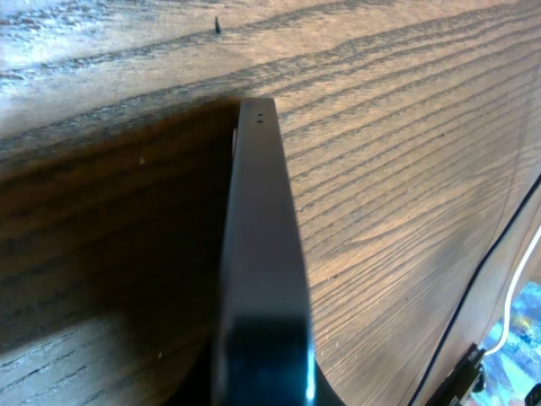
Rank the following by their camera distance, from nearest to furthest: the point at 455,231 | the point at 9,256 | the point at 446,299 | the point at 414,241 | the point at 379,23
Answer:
the point at 9,256 → the point at 379,23 → the point at 414,241 → the point at 455,231 → the point at 446,299

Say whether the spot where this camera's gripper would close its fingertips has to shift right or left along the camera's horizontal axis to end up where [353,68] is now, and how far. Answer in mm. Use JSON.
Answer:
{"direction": "right", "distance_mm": 29}

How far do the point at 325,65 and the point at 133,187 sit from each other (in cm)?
6.4

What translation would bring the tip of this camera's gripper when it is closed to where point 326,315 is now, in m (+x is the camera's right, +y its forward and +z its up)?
(0.029, 0.075, -0.018)

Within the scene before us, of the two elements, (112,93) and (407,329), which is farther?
(407,329)

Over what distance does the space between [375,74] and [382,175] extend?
0.046m

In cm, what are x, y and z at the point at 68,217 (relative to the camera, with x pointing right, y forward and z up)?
(-4.0, 7.1, -0.3)

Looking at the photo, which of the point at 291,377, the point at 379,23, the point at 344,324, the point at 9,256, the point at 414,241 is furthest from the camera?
the point at 414,241

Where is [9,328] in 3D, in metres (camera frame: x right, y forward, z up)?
(-0.052, 0.071, -0.025)

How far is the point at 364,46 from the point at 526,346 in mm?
1128

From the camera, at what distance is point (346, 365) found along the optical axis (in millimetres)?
217

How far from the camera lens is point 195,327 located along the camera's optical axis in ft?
0.359

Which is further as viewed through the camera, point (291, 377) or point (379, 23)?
point (379, 23)

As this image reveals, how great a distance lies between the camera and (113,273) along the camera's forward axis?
8.3 centimetres

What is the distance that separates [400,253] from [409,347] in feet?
0.477

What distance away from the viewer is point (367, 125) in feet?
0.438

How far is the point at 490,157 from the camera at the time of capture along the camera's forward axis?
0.257 meters

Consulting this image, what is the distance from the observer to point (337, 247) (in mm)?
153

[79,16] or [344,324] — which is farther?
[344,324]

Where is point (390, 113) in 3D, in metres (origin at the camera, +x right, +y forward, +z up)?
(0.046, 0.141, 0.034)

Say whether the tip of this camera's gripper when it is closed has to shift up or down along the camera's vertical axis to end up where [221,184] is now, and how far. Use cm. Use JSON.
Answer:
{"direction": "up", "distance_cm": 3.9}

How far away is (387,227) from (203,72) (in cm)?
12.9

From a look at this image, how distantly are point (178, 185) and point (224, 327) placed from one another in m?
0.051

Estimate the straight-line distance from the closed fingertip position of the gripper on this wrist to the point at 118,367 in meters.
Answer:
0.038

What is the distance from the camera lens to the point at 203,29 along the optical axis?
0.076 metres

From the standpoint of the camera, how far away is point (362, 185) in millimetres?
147

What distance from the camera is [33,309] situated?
0.240 ft
